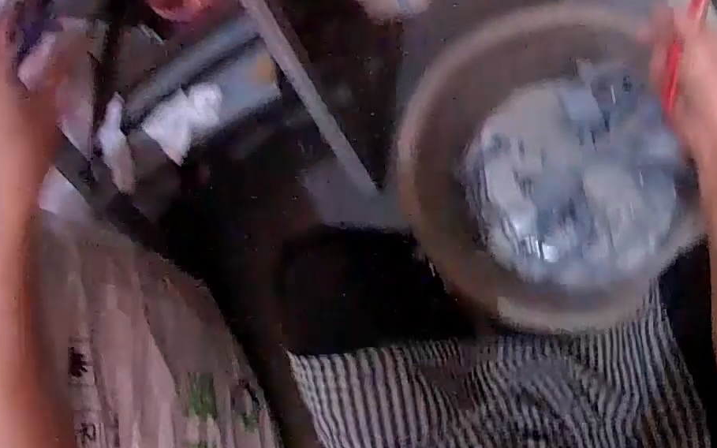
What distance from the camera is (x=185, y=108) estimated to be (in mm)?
818

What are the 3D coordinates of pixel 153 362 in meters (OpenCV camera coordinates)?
(-0.323, 0.191, 0.667)

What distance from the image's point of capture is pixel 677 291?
40.4cm

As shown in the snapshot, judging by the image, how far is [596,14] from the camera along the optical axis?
2.657 ft

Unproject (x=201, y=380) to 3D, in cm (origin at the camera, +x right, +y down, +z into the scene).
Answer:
(-27.4, 24.2, 74.5)

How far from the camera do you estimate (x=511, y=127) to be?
887 mm

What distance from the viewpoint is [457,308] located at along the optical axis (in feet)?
2.59

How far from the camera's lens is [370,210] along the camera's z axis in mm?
954

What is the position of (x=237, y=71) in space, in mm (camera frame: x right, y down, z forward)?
(-226, -261, 811)

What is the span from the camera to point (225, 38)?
0.85m

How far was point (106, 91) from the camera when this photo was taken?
0.91 meters

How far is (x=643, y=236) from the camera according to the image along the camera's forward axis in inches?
29.20
